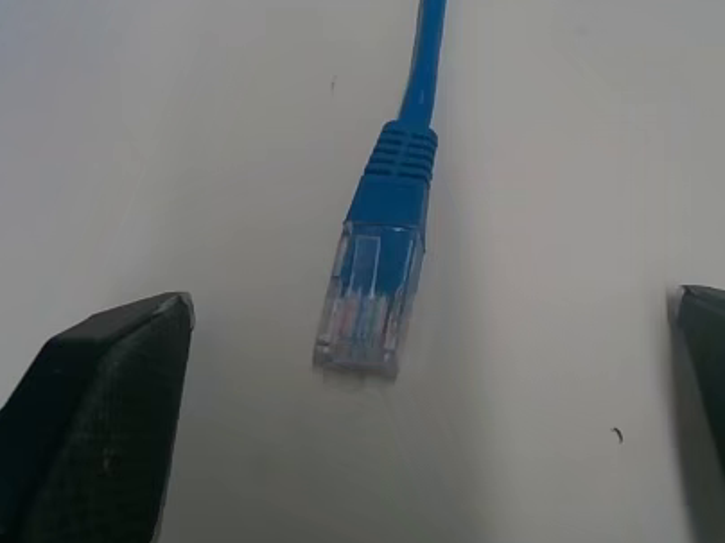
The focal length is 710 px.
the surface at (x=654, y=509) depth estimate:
4in
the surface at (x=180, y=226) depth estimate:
5in
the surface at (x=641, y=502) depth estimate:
4in
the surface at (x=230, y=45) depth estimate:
5in
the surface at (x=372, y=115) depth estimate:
5in
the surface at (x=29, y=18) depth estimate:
6in
